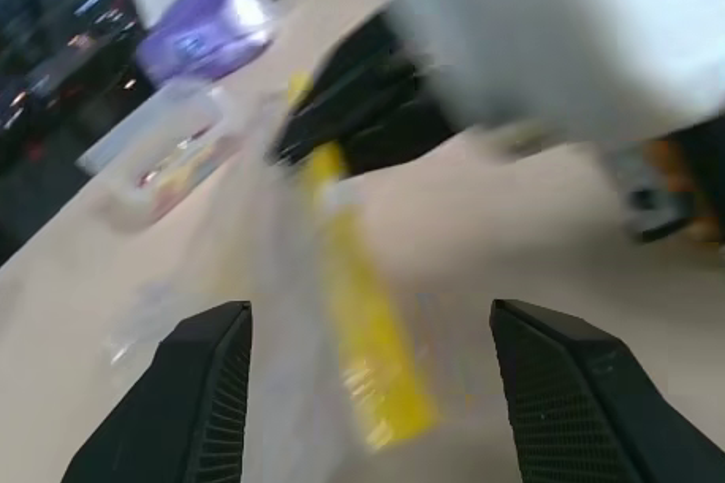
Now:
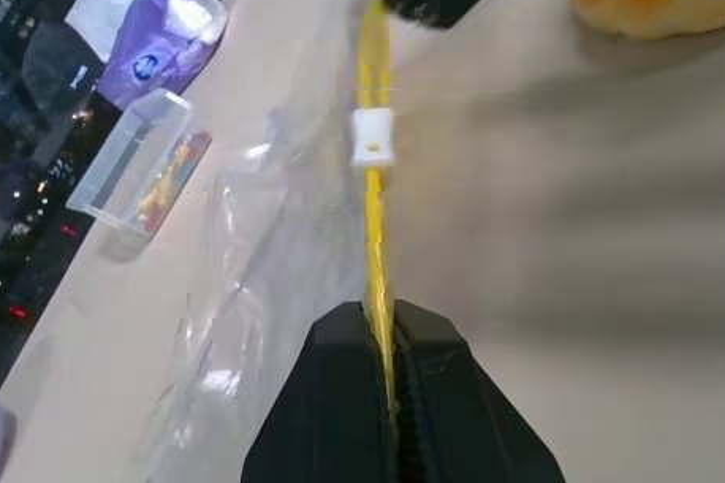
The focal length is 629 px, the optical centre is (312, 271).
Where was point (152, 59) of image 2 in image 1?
[198, 40]
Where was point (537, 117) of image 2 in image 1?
[583, 279]
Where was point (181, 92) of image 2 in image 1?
[217, 81]
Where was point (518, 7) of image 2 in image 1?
[583, 164]
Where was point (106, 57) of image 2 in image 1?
[152, 23]
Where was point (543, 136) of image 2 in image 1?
[585, 300]
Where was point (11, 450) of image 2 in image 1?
out of view
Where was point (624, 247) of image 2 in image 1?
hidden
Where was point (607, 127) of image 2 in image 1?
[643, 317]
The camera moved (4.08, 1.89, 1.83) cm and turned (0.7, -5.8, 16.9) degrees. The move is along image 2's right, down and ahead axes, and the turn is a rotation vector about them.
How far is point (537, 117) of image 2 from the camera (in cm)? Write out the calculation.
Same point in image 1: (583, 279)
Lens distortion: small
Without the rotation = (583, 279) rotated by (-0.7, 5.8, -16.9) degrees = (652, 194)
Disparity in x = 652 - 537 = 115 px
Pixels from centre = 652 - 312 = 340 px
Depth = (focal length * move right - pixels from centre * move ahead) / disparity = (629 * 4.08 - 340 * 1.83) / 115 = (2566.32 - 622.2) / 115 = 1944.12 / 115 = 16.9 cm
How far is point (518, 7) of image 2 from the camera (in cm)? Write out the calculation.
Same point in image 1: (583, 164)
Lens distortion: small
Without the rotation = (583, 164) rotated by (-0.7, 5.8, -16.9) degrees = (616, 80)
Disparity in x = 616 - 518 = 98 px
Pixels from centre = 616 - 312 = 304 px
Depth = (focal length * move right - pixels from centre * move ahead) / disparity = (629 * 4.08 - 304 * 1.83) / 98 = (2566.32 - 556.32) / 98 = 2010 / 98 = 20.5 cm
